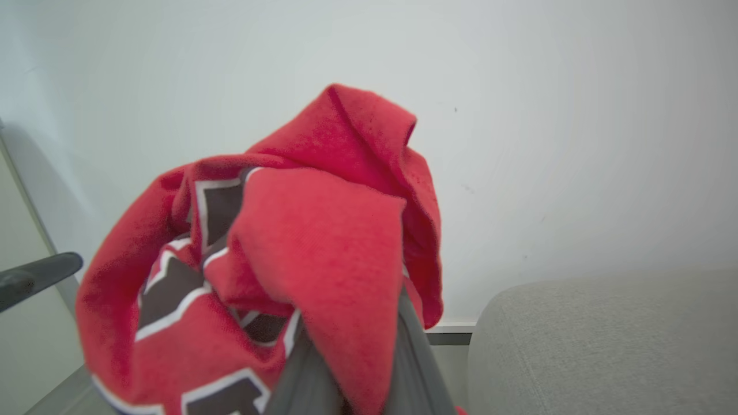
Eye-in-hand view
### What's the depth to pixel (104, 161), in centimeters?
71.5 centimeters

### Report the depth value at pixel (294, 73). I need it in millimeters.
571 millimeters

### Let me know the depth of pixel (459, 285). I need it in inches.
27.3 inches

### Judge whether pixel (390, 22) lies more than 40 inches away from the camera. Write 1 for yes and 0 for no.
0

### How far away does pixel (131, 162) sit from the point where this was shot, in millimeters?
704 millimeters

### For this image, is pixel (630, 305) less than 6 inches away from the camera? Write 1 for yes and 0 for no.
0

